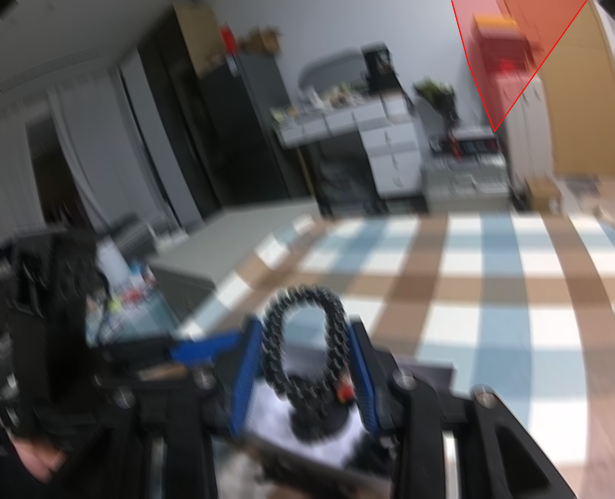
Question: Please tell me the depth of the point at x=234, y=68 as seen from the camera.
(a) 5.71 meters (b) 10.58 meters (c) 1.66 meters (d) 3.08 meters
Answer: (c) 1.66 meters

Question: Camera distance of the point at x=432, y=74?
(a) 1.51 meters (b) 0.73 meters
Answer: (a) 1.51 meters

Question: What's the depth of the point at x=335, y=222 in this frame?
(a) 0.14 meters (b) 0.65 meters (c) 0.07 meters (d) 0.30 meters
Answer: (b) 0.65 meters

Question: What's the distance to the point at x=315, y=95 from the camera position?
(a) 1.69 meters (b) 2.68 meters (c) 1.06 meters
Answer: (a) 1.69 meters

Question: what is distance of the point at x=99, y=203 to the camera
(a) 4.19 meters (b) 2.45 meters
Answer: (b) 2.45 meters

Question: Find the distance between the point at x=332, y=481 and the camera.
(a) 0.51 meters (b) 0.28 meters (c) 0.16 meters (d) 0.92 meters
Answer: (c) 0.16 meters

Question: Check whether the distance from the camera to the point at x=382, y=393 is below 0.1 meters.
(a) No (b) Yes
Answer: (b) Yes

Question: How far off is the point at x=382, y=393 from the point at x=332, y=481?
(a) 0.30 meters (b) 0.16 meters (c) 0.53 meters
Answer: (b) 0.16 meters

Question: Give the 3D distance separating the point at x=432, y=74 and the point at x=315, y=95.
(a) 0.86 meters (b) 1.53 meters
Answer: (a) 0.86 meters

